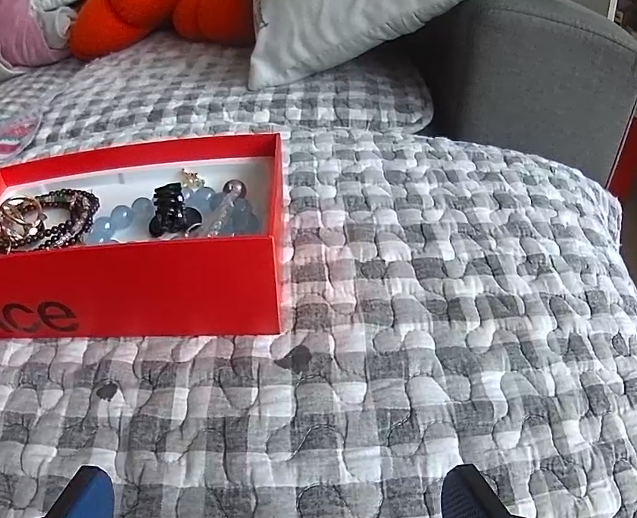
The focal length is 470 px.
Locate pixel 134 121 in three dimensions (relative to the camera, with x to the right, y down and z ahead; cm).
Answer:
(-18.7, -15.0, 44.7)

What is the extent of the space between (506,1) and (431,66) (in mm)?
146

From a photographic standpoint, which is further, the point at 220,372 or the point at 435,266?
the point at 435,266

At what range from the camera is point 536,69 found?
1.187 feet

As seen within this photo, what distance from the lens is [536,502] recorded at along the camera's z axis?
15.2cm

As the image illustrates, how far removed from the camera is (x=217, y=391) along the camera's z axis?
7.48 inches

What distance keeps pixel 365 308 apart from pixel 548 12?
325 millimetres

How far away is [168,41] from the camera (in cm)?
72.5

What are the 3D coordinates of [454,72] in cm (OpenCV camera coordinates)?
(12.9, -18.1, 40.6)

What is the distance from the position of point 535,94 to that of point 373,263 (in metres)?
0.264

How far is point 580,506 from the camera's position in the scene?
0.485 feet

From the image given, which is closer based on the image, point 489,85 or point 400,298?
point 400,298

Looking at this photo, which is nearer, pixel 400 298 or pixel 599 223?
pixel 400 298

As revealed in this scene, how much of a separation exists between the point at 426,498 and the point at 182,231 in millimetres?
161

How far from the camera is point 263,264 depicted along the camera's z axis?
0.186m

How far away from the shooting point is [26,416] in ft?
0.571

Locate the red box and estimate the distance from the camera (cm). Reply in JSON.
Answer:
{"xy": [113, 259], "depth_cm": 18.0}

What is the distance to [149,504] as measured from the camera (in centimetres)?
14.9
